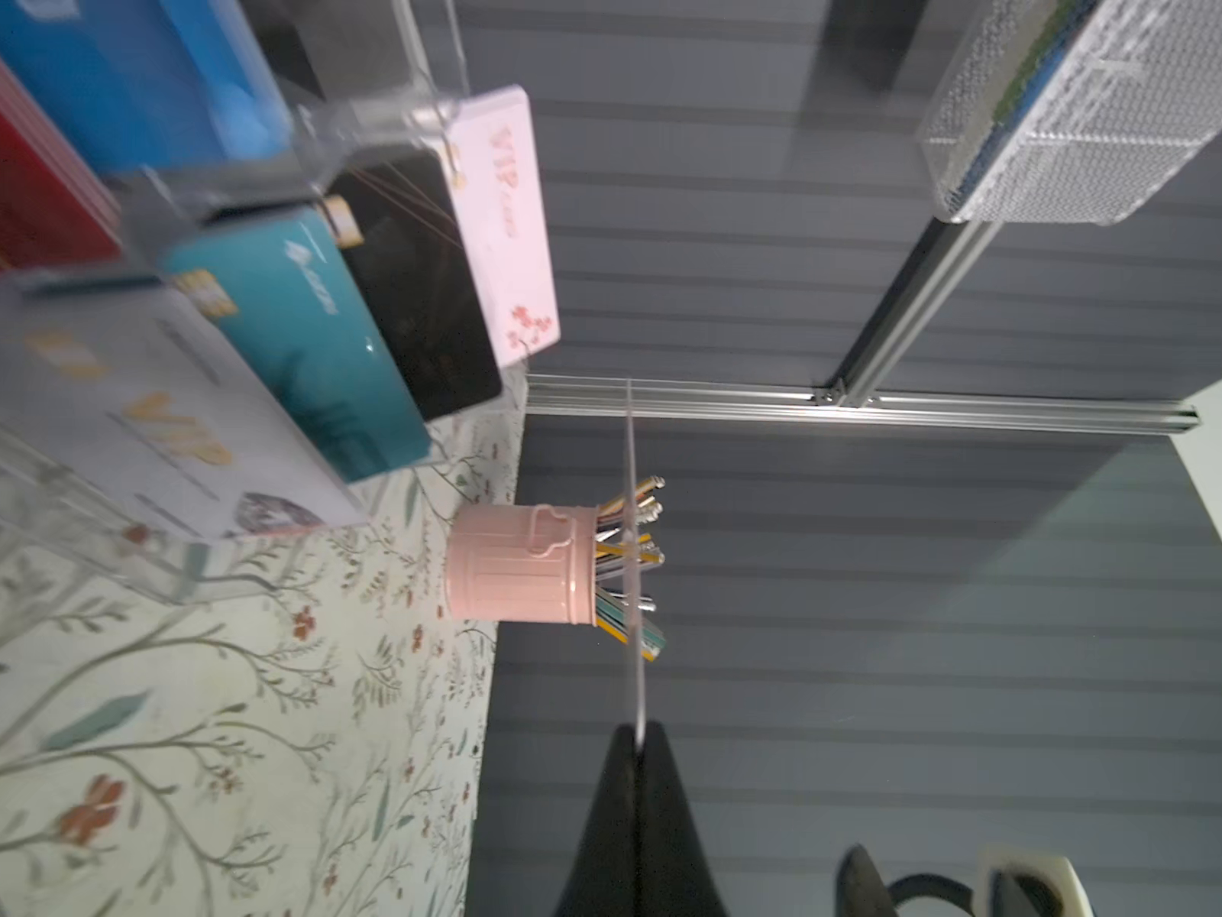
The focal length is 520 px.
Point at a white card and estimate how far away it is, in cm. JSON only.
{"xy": [489, 157], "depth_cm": 15.0}
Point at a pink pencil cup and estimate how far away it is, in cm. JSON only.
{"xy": [520, 552], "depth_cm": 39.7}
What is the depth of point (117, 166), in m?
0.093
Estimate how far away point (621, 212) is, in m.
0.490
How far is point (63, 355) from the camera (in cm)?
10.3
